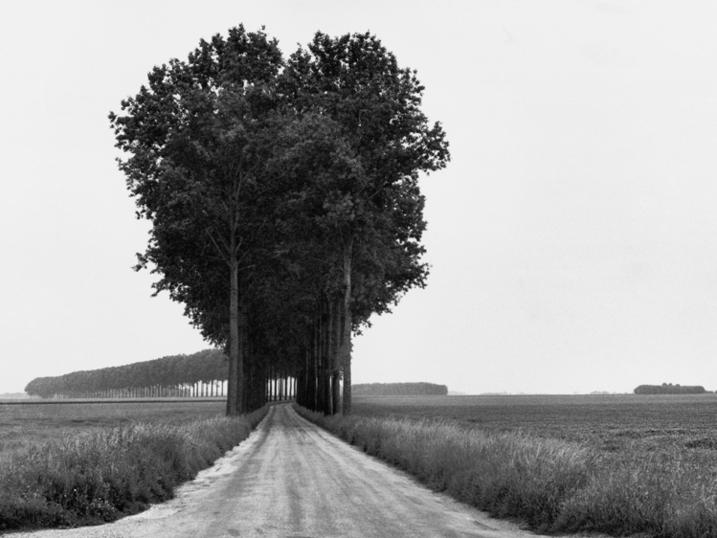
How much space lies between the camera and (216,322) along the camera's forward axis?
171 feet

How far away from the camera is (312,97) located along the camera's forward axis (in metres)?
40.7

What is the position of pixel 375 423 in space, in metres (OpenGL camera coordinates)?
(0.65, -5.82, -30.83)

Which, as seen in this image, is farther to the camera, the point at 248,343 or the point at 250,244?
the point at 248,343

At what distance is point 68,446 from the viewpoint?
1709cm

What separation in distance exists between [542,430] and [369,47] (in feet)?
69.8

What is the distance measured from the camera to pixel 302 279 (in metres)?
46.5

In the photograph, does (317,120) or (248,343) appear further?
(248,343)

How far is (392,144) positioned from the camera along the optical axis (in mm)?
38778

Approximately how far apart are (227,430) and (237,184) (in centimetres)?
1415

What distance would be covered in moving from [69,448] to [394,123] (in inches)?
1030

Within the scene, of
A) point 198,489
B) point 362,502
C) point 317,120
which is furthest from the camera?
point 317,120

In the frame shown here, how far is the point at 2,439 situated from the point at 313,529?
30.9 meters

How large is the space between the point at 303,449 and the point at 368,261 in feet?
47.8

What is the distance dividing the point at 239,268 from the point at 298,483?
26.4 metres

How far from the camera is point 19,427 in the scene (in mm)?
50204

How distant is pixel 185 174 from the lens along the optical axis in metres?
38.5

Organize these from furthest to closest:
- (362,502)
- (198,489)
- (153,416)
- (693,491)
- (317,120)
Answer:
(153,416)
(317,120)
(198,489)
(362,502)
(693,491)

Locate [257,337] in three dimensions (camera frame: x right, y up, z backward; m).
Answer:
(-8.14, -5.50, -66.22)

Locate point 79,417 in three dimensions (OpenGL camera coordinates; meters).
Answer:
(-22.14, -11.85, -66.11)

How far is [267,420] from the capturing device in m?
56.7

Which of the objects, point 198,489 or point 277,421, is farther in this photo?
point 277,421

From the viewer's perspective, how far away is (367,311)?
49029 millimetres
